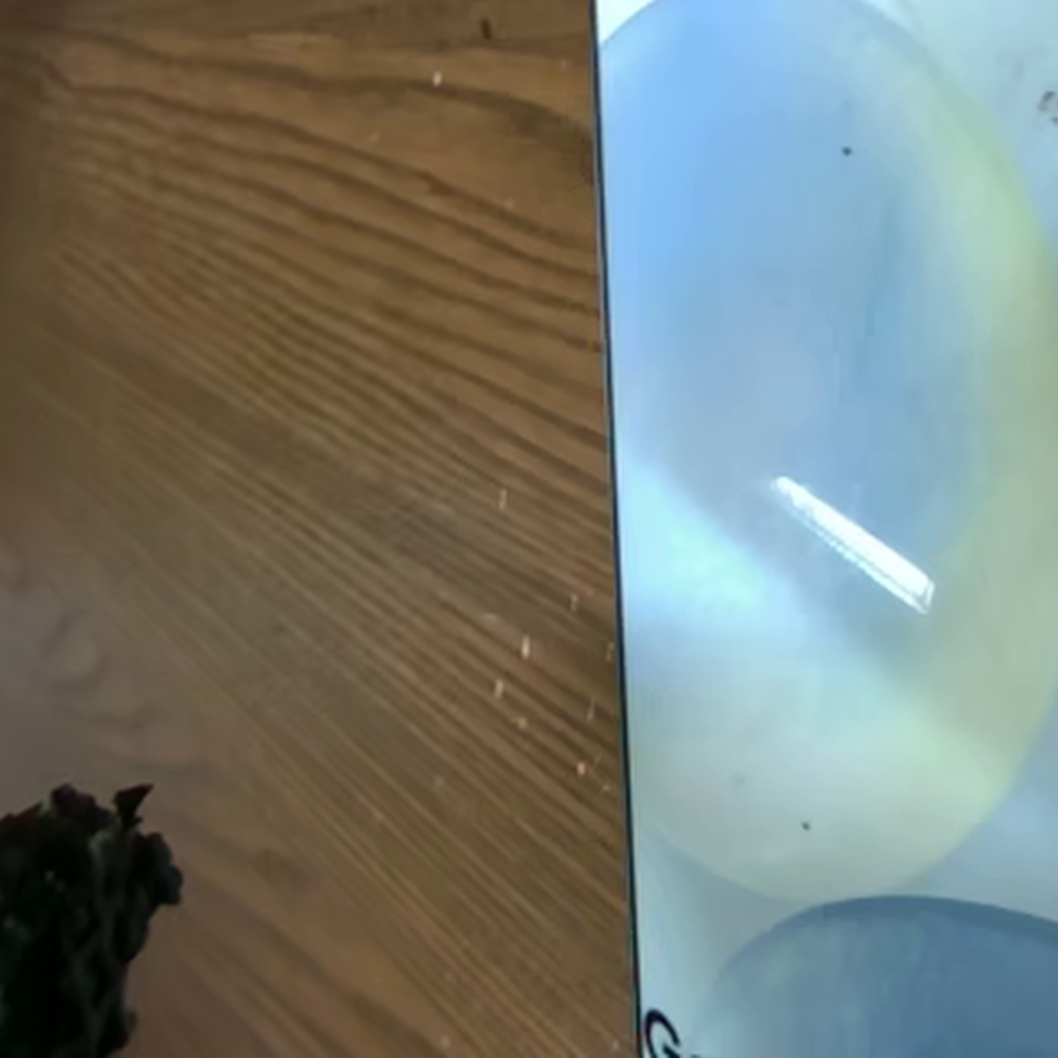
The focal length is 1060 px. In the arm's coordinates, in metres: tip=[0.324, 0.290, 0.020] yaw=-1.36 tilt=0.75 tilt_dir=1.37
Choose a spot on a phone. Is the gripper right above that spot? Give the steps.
Phone: pixel (915, 73)
Where the gripper would land: (802, 768)
Error right in the picture: about 0.011 m
Error up in the picture: about 0.069 m
Picture right, in the arm's axes = (cos(yaw), sin(yaw)) = (cos(-1.36), sin(-1.36)) = (0.209, -0.978)
Picture up, in the arm's axes = (-sin(yaw), cos(yaw)) = (0.978, 0.209)
Move = error right * picture right + error up * picture up = 0.011 * (0.209, -0.978) + 0.069 * (0.978, 0.209) = (0.070, 0.004) m
New position = tip + move = (0.324, 0.290) + (0.070, 0.004) = (0.394, 0.294) m
Length of the move = sqrt(0.070^2 + 0.004^2) = 0.070 m
Lined up (within 0.02 m)? 0.070 >= 0.02, so no
